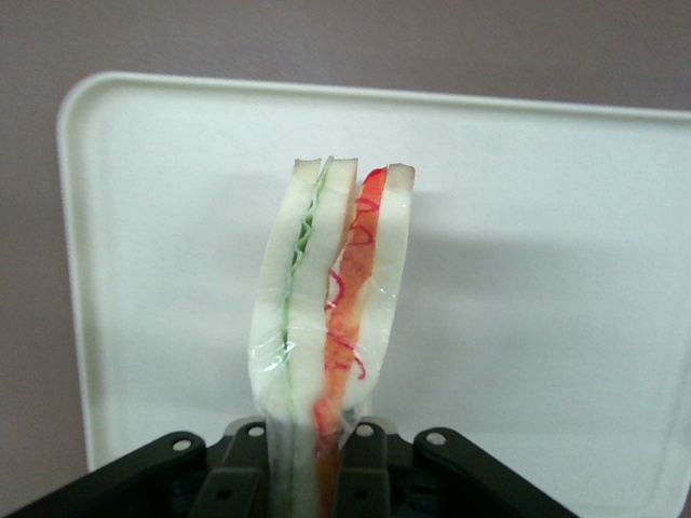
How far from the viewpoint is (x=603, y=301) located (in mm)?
242

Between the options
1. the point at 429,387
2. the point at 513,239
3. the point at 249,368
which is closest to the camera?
the point at 249,368

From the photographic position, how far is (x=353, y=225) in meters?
0.139

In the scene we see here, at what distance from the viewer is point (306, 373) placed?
0.118 metres

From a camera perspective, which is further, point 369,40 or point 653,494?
point 653,494

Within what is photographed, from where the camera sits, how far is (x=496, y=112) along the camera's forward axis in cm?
22.0

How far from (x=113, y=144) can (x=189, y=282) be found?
0.086 m

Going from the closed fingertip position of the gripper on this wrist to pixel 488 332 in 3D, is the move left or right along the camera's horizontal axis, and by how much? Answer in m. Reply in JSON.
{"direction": "right", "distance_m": 0.095}

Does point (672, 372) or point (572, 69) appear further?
point (672, 372)

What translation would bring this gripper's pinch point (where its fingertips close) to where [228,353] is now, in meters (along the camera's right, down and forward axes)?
(-0.061, 0.002, 0.091)

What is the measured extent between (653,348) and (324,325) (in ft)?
0.751

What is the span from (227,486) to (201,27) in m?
0.217

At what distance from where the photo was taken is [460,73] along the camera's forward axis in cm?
21.6

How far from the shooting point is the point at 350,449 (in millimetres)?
111

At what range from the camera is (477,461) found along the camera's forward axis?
0.103 meters

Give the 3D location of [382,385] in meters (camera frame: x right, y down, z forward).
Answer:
(0.021, 0.074, 0.257)

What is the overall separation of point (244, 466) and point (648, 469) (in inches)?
11.24

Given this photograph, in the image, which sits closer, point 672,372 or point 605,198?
point 605,198

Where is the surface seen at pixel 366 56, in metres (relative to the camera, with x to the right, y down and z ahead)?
(0.009, -0.108, 0.215)

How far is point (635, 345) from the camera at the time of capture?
248 millimetres

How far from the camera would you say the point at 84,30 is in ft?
0.709

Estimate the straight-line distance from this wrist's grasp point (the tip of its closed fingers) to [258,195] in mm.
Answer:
120

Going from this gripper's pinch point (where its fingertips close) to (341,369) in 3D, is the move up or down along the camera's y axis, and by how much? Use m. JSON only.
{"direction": "up", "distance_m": 0.023}

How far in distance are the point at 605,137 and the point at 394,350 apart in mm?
164

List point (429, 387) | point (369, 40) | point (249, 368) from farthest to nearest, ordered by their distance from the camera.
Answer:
point (429, 387) > point (369, 40) > point (249, 368)

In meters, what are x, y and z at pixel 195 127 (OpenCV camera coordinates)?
(-0.082, -0.074, 0.225)
